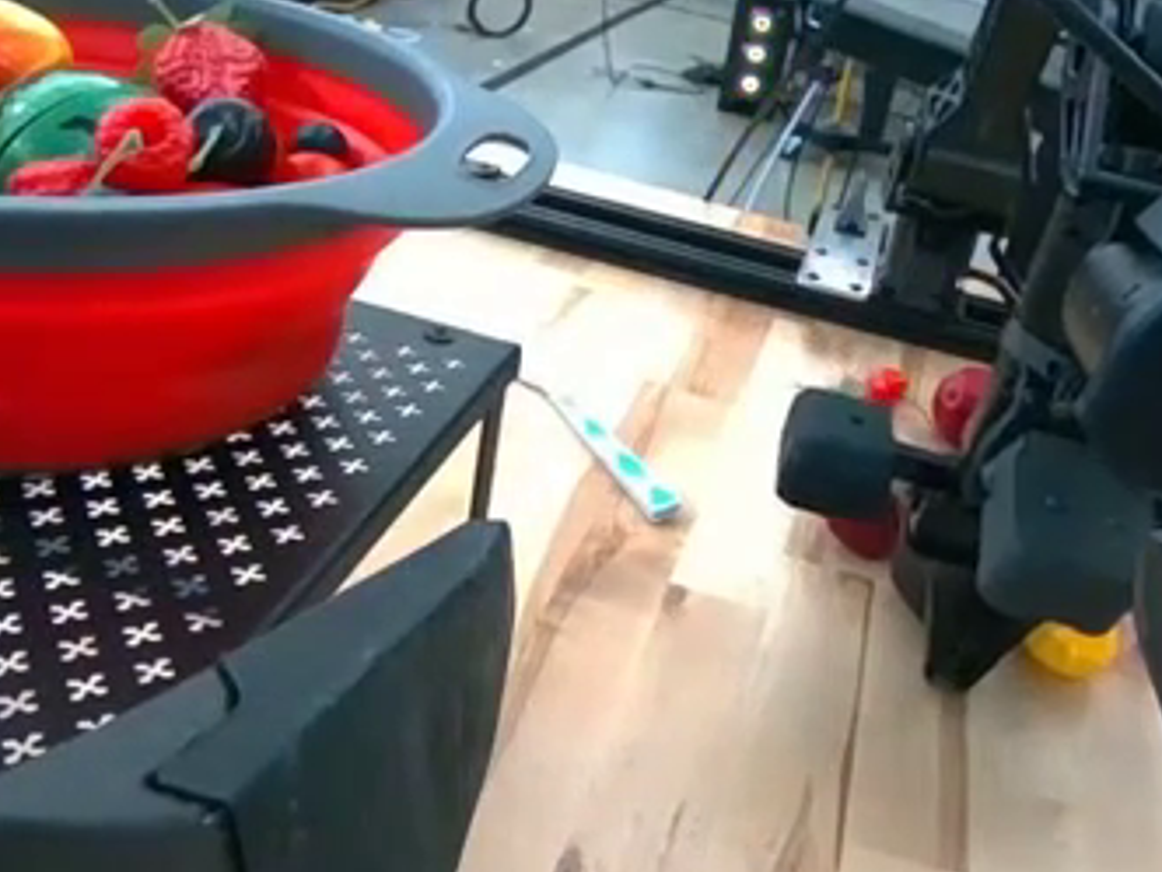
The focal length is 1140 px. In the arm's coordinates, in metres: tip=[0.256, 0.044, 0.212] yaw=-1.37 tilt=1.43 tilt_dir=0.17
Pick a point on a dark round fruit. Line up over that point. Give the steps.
Dark round fruit: at (232, 124)
Where the gripper would land: below the picture
Offset right in the picture ≈ -0.124 m
Offset up in the picture ≈ 0.172 m
Picture right, in the arm's axes = (cos(yaw), sin(yaw)) = (cos(-1.37), sin(-1.37)) = (0.199, -0.980)
Picture up, in the arm's axes = (-sin(yaw), cos(yaw)) = (0.980, 0.199)
Move = offset right × picture right + offset up × picture up = -0.124 × (0.199, -0.980) + 0.172 × (0.980, 0.199) = (0.144, 0.156) m
Target = tip + move = (0.256, 0.044) + (0.144, 0.156) = (0.400, 0.200) m
Length of the move = √(0.144² + 0.156²) = 0.212 m
Already lined up (within 0.02 m)? 0.212 ≥ 0.02, so no
